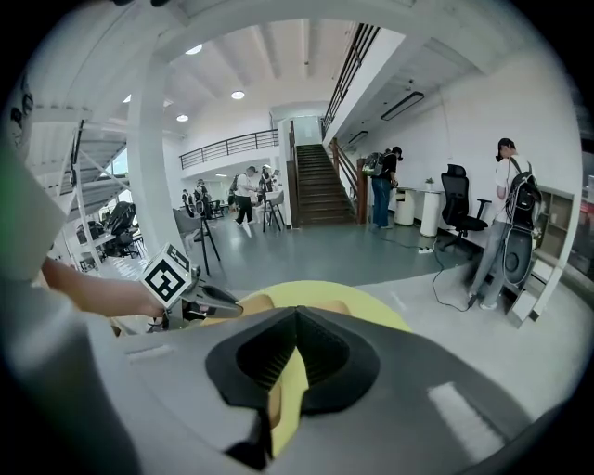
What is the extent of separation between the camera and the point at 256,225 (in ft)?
10.821

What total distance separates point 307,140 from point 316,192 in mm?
3920

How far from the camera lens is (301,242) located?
2.074 metres

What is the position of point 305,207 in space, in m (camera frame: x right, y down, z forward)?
(0.198, -0.708, 3.154)

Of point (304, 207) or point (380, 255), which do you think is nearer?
point (380, 255)

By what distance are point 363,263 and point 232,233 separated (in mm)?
2614

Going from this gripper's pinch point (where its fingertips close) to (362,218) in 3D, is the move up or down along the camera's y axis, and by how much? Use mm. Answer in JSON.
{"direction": "up", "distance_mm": 456}

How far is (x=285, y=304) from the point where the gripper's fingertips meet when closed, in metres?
0.389

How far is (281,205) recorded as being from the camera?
306.2cm

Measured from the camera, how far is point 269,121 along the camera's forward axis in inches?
203.88

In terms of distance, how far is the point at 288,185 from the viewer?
2.508m

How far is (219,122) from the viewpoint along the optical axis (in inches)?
193.35

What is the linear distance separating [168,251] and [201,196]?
525.9 cm

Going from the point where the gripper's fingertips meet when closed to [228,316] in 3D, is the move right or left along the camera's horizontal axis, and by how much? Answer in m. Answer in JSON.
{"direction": "left", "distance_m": 0.125}

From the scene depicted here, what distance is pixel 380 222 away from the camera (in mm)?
2336

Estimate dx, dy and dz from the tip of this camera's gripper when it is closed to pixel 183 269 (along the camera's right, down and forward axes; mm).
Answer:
(-178, -2, 82)

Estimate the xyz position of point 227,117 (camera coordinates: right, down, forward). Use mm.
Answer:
(-3178, -5559, 4857)

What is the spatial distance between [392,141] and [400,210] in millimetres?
1851

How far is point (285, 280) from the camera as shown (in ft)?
4.163

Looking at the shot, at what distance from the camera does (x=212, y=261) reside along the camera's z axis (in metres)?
1.722

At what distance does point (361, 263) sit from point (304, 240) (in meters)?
0.947

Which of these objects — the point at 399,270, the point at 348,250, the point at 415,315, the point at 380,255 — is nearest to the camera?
the point at 415,315

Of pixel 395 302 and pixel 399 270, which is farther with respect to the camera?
pixel 399 270

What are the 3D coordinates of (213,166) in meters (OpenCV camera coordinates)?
(-3.844, -3.286, 5.446)

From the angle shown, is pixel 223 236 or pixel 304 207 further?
pixel 304 207

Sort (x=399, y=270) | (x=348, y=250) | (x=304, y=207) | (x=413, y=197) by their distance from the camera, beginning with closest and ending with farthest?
(x=399, y=270) < (x=348, y=250) < (x=413, y=197) < (x=304, y=207)

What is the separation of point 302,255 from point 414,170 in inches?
113.05
